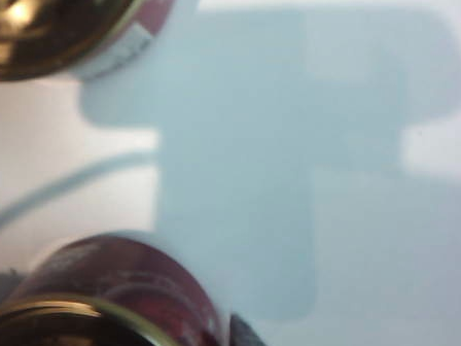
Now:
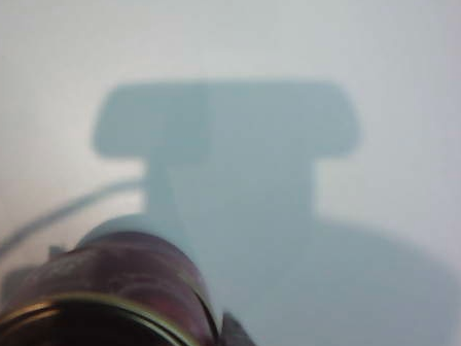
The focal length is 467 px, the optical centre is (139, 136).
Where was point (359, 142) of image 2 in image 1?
out of view
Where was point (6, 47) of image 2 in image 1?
out of view
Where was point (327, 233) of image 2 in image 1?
out of view
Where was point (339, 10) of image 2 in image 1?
out of view
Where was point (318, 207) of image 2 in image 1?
out of view
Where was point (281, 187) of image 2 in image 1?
out of view
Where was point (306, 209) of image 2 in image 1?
out of view
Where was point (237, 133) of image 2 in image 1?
out of view
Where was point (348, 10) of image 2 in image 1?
out of view
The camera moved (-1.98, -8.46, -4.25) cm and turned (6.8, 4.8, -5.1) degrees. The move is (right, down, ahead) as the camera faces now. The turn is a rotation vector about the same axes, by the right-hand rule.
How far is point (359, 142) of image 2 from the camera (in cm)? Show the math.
In image 1: out of view, so can't triangulate
Depth ≈ 14.9 cm
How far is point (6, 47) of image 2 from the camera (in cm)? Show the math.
In image 1: out of view, so can't triangulate
Depth ≈ 16.0 cm
